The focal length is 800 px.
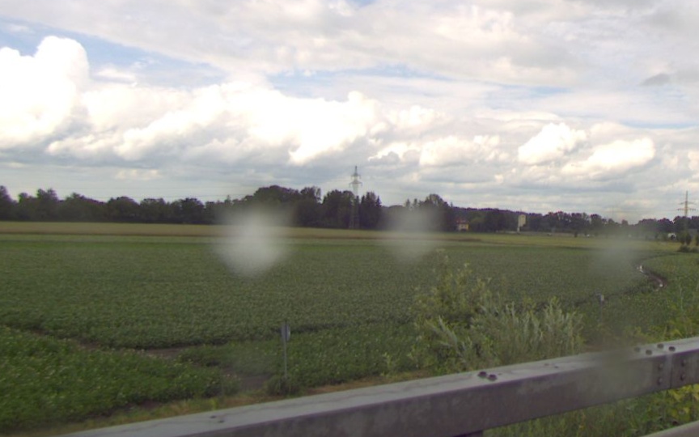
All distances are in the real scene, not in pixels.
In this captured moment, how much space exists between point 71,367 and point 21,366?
2.56 metres

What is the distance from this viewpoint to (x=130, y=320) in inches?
1796

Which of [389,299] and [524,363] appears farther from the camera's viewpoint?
[389,299]

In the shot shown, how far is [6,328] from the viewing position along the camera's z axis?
40.8 m

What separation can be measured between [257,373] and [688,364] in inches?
862

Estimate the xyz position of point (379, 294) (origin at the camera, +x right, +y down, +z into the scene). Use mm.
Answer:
(2456, 5657, 62466)

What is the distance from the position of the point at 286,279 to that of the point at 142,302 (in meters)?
23.3

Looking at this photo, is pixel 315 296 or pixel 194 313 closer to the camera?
pixel 194 313

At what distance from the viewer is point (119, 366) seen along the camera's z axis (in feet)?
101

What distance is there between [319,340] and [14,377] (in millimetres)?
13734

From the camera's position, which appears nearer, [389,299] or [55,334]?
[55,334]

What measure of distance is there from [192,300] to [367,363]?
88.8ft

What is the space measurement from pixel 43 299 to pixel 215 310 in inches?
499

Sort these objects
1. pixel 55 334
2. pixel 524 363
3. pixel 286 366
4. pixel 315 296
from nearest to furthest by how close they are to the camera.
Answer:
pixel 286 366 < pixel 524 363 < pixel 55 334 < pixel 315 296

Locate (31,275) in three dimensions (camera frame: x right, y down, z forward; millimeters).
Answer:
(-28143, 4896, 76039)

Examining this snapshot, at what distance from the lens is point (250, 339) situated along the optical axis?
4214 centimetres

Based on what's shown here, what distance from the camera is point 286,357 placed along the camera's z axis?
110 feet

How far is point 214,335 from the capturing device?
4087 cm

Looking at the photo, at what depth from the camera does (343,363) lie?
31.8 m

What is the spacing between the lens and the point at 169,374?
99.1 ft

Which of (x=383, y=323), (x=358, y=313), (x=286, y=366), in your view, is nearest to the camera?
(x=286, y=366)

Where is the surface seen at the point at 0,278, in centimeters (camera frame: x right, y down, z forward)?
(-2870, 481, 7107)

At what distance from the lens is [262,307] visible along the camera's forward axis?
52690 millimetres
